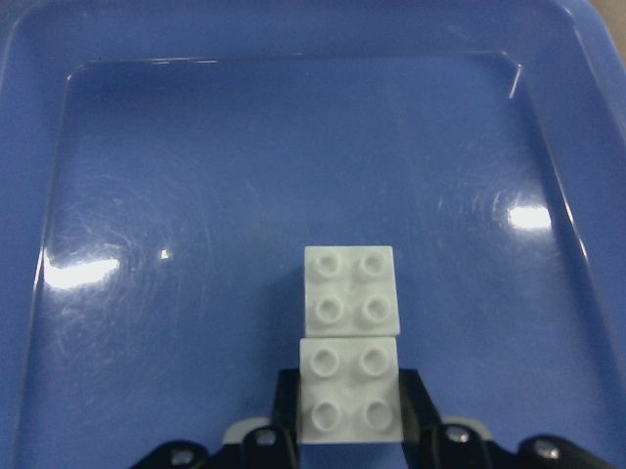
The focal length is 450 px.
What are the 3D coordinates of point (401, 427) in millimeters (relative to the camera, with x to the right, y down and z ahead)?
(27, 60, 142)

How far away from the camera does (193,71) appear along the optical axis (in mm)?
214

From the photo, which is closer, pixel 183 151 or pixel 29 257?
pixel 29 257

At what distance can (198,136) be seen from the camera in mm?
201

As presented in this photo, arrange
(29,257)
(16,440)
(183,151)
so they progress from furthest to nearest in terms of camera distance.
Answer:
(183,151) → (29,257) → (16,440)

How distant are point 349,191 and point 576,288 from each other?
0.327 ft

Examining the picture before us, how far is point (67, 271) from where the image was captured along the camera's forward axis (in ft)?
0.575

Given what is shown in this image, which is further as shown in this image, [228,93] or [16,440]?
[228,93]

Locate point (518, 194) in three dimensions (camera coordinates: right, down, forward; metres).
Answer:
(0.089, -0.017, 0.198)

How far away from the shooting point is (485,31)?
220mm

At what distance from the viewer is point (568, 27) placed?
0.202m

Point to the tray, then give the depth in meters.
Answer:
[196, 175], 0.194 meters

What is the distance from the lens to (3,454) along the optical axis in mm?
148

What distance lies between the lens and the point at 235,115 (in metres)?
0.206

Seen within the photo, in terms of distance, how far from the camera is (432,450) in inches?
4.51

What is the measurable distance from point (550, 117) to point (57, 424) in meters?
0.236

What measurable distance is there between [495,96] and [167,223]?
162 mm

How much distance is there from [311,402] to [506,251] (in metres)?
0.102
